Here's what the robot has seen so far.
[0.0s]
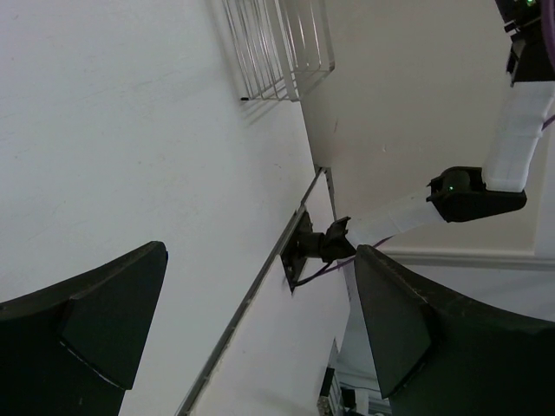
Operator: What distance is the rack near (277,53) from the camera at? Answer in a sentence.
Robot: The distance between the lens and the rack near (277,53) is 51.4 centimeters.
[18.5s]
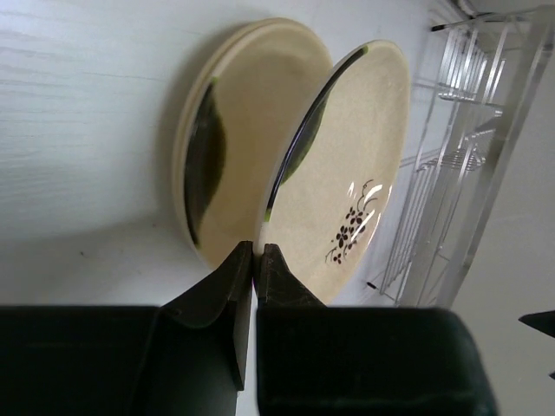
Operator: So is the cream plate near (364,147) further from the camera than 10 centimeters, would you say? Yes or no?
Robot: Yes.
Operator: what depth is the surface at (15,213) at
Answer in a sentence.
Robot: In camera coordinates, the surface at (15,213) has a depth of 12.3 centimeters.
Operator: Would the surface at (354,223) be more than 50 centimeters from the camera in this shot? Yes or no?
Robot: No.
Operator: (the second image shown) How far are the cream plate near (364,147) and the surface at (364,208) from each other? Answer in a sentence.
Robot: Between the cream plate near (364,147) and the surface at (364,208), the distance is 4.4 centimeters.
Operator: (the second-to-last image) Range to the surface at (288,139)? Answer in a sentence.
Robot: The picture puts the surface at (288,139) at a depth of 80.3 centimeters.
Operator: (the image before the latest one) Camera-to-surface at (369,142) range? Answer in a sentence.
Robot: Seen from the camera, the surface at (369,142) lies at a depth of 96.2 centimeters.
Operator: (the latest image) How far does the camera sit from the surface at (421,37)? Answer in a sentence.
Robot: The distance between the lens and the surface at (421,37) is 38.4 centimeters.
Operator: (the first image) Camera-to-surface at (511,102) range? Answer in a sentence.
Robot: The surface at (511,102) is at a depth of 47.0 centimeters.
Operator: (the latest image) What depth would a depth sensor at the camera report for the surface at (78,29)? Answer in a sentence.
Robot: The camera's distance to the surface at (78,29) comes out to 12.1 centimeters.
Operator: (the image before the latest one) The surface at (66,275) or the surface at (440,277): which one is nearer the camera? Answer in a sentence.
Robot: When the surface at (66,275) and the surface at (440,277) are compared by distance to the camera, the closer is the surface at (66,275).
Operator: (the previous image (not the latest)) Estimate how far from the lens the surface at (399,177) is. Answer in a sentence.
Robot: The surface at (399,177) is at a depth of 98.6 centimeters.
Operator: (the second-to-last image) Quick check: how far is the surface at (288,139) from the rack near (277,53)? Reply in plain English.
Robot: Straight-line distance, the surface at (288,139) to the rack near (277,53): 29.9 centimeters.
